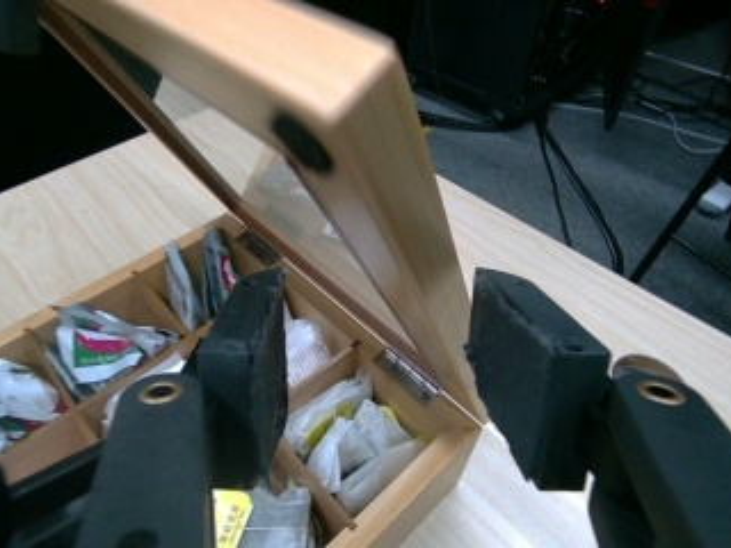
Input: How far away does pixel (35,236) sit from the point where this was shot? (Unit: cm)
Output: Around 44.2 cm.
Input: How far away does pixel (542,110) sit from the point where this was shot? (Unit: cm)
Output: Around 179.6 cm.
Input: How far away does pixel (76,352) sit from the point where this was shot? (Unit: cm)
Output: Around 28.3 cm.
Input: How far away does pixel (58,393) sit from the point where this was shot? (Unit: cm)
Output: Around 27.3 cm.
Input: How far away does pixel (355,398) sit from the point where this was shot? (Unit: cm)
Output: Around 28.0 cm.
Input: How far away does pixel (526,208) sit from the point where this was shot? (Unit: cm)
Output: Around 148.4 cm.
